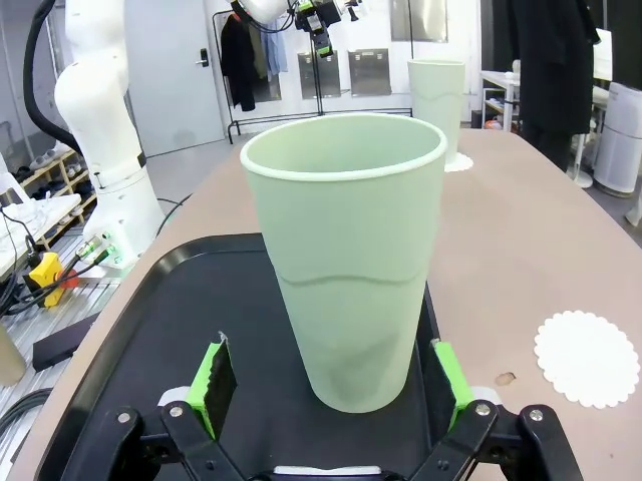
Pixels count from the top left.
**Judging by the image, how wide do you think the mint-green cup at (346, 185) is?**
I'd put it at 0.069 metres.

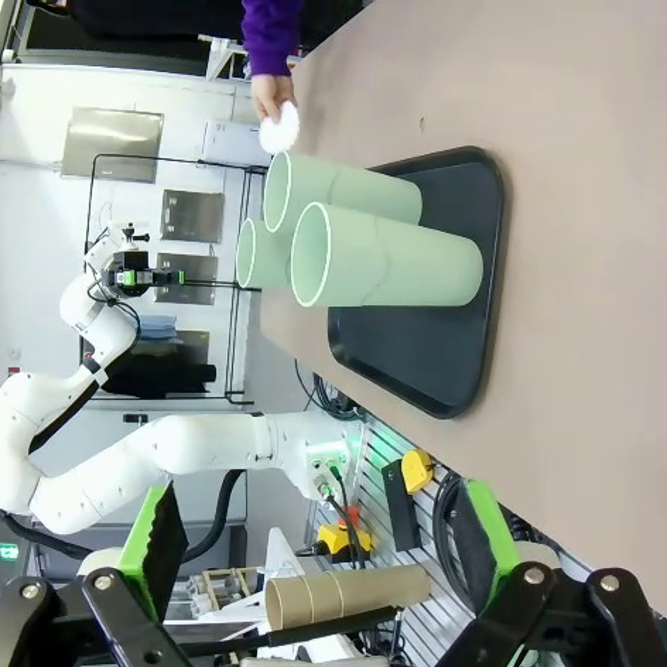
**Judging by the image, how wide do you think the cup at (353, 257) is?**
I'd put it at 0.071 metres.

